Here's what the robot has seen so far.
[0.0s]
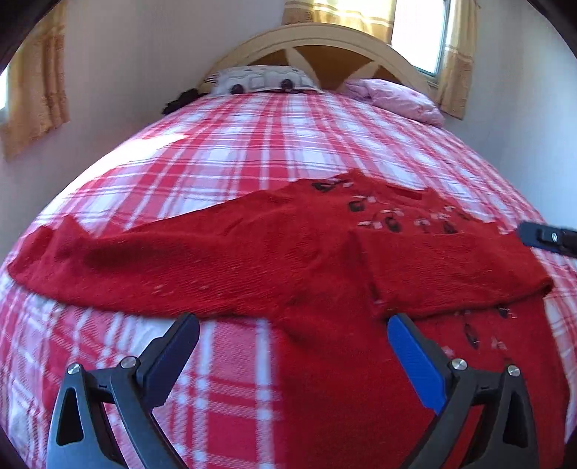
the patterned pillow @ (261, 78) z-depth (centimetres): 99
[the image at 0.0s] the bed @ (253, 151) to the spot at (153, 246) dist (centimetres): 26
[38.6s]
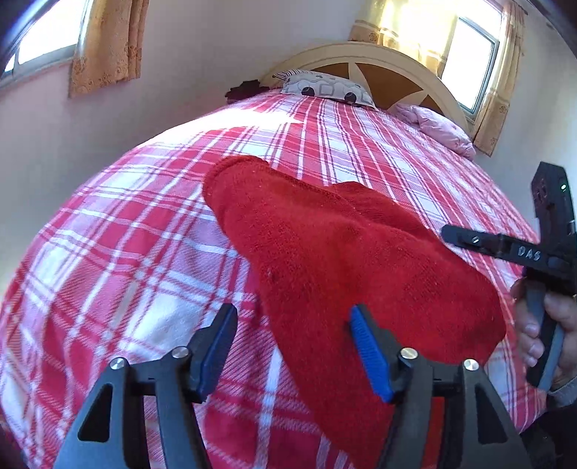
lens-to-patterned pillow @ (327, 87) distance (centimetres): 116
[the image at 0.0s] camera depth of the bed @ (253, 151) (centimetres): 39
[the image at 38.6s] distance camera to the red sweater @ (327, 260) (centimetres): 14
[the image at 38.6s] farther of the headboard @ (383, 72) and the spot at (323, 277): headboard @ (383, 72)
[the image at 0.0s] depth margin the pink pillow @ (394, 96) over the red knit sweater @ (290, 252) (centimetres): 79
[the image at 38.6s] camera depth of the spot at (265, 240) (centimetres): 14
